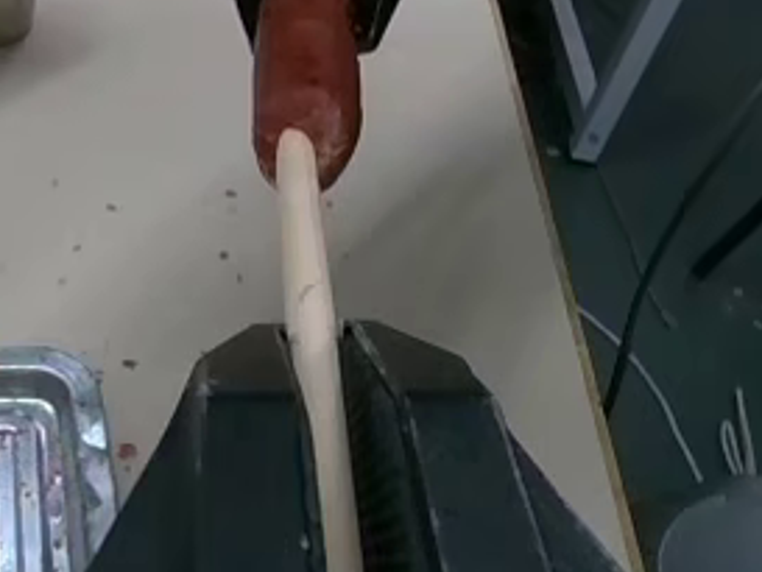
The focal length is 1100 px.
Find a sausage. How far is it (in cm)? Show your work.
Position in the image: (308, 59)
Opposite edges: (258, 36), (353, 36)
Apparent span = 353 - 258 = 95 px
True span ~ 1.4 cm
Depth = focal length * true span / apparent span = 1100 * 1.4 / 95 = 16.2 cm
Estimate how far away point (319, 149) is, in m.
0.143
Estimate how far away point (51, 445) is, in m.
0.289
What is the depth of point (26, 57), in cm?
41.5
